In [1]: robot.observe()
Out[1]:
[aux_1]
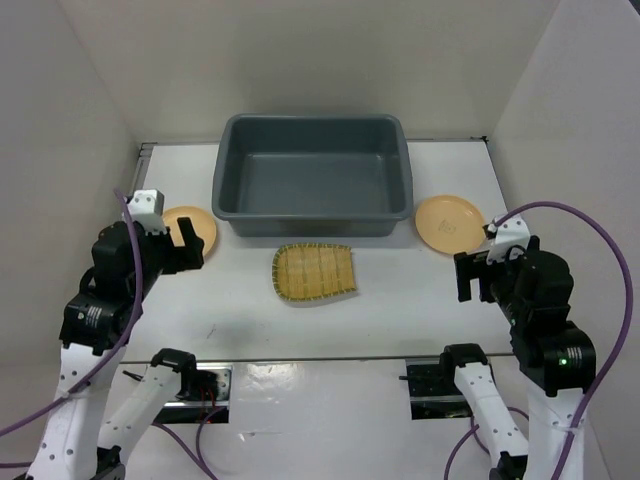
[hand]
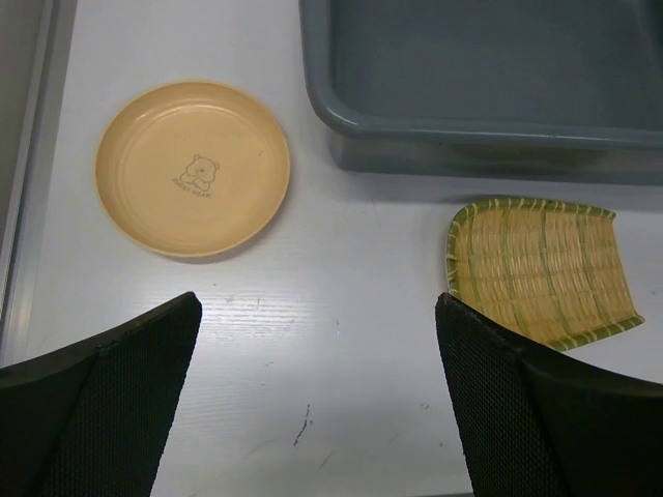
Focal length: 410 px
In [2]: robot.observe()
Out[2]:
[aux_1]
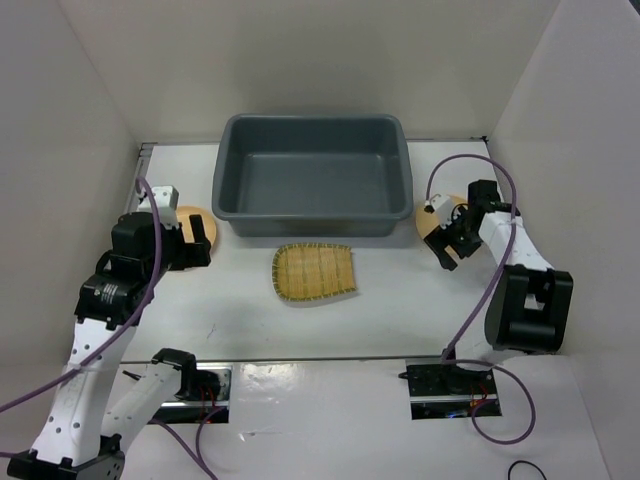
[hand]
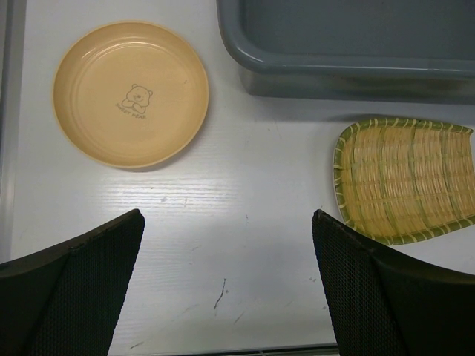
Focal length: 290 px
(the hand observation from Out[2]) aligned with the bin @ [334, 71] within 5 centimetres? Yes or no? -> no
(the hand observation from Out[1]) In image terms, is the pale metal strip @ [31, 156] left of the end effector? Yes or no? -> yes
